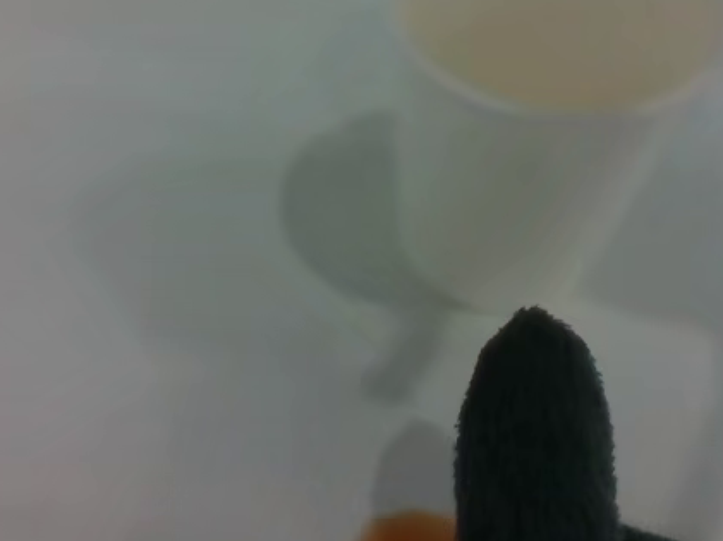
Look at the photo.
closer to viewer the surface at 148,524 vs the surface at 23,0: the surface at 148,524
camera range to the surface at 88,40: 12.4 inches
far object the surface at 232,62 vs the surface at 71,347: the surface at 232,62
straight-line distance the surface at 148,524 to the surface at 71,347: 1.9 inches
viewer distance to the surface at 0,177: 11.1 inches
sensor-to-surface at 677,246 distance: 11.1 inches
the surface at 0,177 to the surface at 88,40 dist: 2.3 inches
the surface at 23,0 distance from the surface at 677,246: 8.3 inches
